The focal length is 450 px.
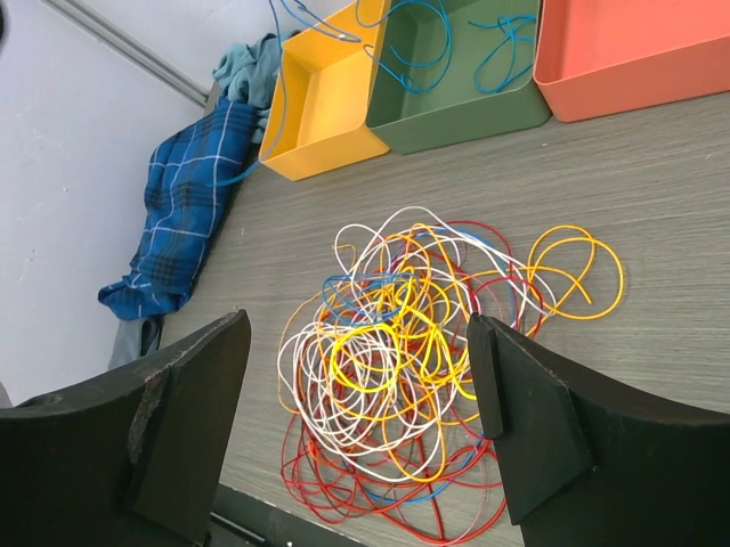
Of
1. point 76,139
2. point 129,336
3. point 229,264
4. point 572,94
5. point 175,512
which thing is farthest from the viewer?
point 76,139

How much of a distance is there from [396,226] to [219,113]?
0.385 metres

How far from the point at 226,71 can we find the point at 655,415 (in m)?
0.772

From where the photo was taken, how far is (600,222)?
1.160ft

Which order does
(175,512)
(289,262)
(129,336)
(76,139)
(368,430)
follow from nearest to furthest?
(175,512), (368,430), (289,262), (129,336), (76,139)

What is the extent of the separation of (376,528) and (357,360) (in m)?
0.147

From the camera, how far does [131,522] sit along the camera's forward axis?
0.263 feet

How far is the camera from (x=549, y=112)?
40.2cm

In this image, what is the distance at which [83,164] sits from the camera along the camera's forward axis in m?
0.781

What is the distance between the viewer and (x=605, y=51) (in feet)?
1.296

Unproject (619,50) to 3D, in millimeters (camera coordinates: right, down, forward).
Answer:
(222, -195, 387)

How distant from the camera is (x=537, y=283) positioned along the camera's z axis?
1.205 feet

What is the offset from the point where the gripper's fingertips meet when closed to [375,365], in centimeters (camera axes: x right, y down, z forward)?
(1.1, 7.0, 27.9)

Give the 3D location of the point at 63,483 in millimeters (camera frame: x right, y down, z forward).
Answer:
(-42, 29, 61)

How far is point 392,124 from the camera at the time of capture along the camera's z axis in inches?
17.77

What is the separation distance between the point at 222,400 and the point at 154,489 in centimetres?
3.9

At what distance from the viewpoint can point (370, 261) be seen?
488mm

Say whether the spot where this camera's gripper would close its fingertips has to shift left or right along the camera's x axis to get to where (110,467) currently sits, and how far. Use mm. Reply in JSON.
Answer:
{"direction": "left", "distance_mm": 38}

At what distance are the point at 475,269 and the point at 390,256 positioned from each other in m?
0.094

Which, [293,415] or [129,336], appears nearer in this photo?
[293,415]

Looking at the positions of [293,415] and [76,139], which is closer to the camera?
[293,415]

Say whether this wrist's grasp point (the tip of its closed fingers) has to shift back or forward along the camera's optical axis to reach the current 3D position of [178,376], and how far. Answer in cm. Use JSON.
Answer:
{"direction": "back", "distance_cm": 5.4}

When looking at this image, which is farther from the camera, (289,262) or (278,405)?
(289,262)

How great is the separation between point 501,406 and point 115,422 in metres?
0.092

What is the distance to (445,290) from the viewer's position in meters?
0.412

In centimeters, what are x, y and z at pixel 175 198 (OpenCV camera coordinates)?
(-30.3, -11.8, 70.4)

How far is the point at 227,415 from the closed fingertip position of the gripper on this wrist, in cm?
4.9
